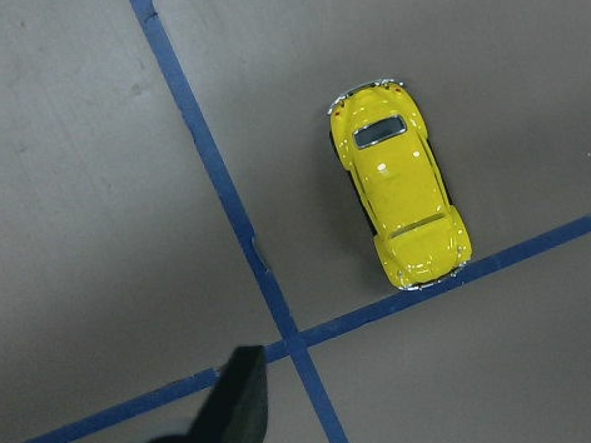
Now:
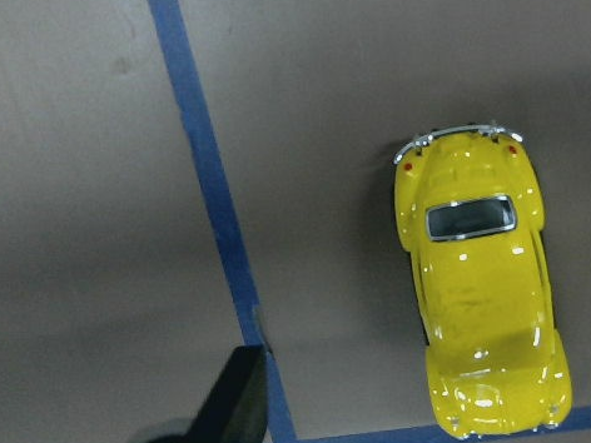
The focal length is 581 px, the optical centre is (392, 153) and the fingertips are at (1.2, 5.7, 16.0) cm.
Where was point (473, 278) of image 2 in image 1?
[387, 164]
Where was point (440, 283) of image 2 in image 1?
[369, 171]
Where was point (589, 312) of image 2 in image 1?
[471, 191]
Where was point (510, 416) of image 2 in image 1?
[434, 262]
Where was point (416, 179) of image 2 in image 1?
[343, 120]
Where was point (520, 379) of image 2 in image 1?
[434, 231]
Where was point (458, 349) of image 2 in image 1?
[389, 212]
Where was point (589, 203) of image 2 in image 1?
[454, 120]
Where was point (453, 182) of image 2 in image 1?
[365, 114]
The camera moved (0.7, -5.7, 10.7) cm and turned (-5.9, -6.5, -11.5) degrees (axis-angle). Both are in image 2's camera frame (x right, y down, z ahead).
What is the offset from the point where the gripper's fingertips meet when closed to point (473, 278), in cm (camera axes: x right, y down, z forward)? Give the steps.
In image 1: (387, 164)
Lens distortion: small
Without the rotation = (387, 164) rotated by (5.9, 6.5, 11.5) degrees = (457, 110)
Shift in y = 110 − 278 = -168 px
Pixels from centre = 110 − 153 = -43 px
Depth = (focal length × move down − pixels from centre × move ahead) / shift = (581 × (-5.7) − (-43) × 10.7) / (-168) = (-3311.7 − (-460.1)) / (-168) = -2851.6 / (-168) = 17.0 cm
Right of the camera = (x − centre x) × depth / focal length = (473 − 392) × 17.0 / 581 = 2.4 cm
Down from the camera = (y − centre y) × depth / focal length = (278 − 153) × 17.0 / 581 = 3.7 cm
From the fingertips = (right, down, depth) − fingertips = (2.4, 3.7, 17.0) − (1.2, 5.7, 16.0) = (1.2, -2.0, 1.0) cm
Between the fingers? no
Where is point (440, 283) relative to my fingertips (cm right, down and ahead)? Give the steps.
In image 1: (369, 171)
Lens distortion: small
Without the rotation = (369, 171) rotated by (5.9, 6.5, 11.5) degrees = (438, 113)
Shift in y = 113 − 283 = -170 px
Pixels from centre = 113 − 153 = -40 px
Depth = (focal length × move down − pixels from centre × move ahead) / shift = (581 × (-5.7) − (-40) × 10.7) / (-170) = (-3311.7 − (-428)) / (-170) = -2883.7 / (-170) = 17.0 cm
Right of the camera = (x − centre x) × depth / focal length = (440 − 392) × 17.0 / 581 = 1.4 cm
Down from the camera = (y − centre y) × depth / focal length = (283 − 153) × 17.0 / 581 = 3.8 cm
From the fingertips = (right, down, depth) − fingertips = (1.4, 3.8, 17.0) − (1.2, 5.7, 16.0) = (0.2, -1.9, 1.0) cm
Between the fingers? no
